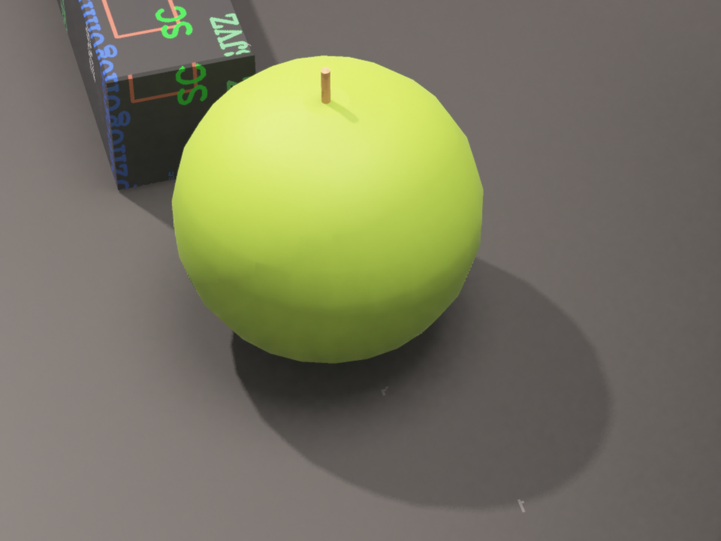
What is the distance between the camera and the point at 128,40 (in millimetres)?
651

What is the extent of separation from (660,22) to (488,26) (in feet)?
0.182

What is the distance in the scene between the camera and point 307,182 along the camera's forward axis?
1.858ft

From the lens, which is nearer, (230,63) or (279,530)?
(279,530)

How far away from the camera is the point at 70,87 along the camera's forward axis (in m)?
0.702

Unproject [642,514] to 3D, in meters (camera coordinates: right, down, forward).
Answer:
(0.073, 0.063, 0.581)

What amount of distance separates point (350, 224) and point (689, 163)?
0.152 meters

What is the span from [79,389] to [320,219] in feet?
0.307

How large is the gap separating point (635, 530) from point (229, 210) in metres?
0.133

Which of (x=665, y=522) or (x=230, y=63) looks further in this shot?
(x=230, y=63)

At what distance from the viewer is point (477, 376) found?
615 millimetres

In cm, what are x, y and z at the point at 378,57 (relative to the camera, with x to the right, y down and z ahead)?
(0.6, -6.8, 71.2)

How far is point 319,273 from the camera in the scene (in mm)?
568

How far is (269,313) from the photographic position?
22.80 inches

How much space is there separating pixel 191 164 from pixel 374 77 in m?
0.053

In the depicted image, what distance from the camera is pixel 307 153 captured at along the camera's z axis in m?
0.569

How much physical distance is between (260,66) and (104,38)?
0.072 metres

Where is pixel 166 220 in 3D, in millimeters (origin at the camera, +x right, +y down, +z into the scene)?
(-57, -15, 660)

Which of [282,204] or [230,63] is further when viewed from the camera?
[230,63]

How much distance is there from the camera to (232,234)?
57.3 cm

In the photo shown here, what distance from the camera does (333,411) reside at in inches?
23.88
